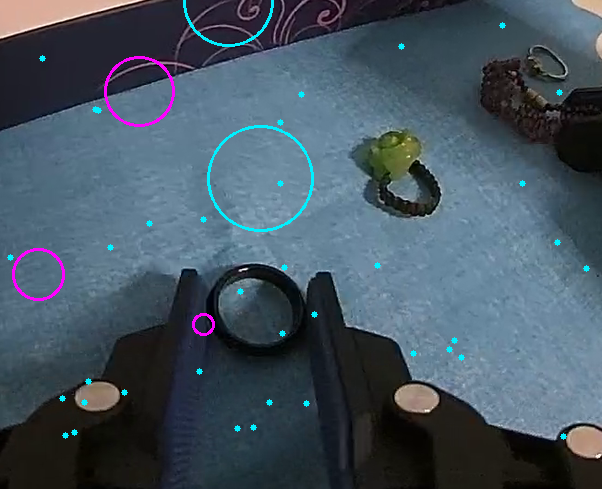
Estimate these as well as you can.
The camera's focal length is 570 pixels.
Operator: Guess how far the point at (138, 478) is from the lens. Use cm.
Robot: Approximately 7.3 cm
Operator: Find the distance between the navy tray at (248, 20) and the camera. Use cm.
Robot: Approximately 16.2 cm
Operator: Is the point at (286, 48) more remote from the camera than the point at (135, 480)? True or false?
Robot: True
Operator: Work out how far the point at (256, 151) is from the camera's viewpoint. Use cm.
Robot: Approximately 15.6 cm
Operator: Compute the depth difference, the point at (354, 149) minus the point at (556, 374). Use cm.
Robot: Approximately 2.9 cm
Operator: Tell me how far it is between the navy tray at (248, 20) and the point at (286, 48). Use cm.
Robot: Approximately 2.1 cm
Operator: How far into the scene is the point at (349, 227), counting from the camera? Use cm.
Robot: Approximately 14.7 cm
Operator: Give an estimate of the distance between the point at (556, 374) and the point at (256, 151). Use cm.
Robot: Approximately 10.1 cm
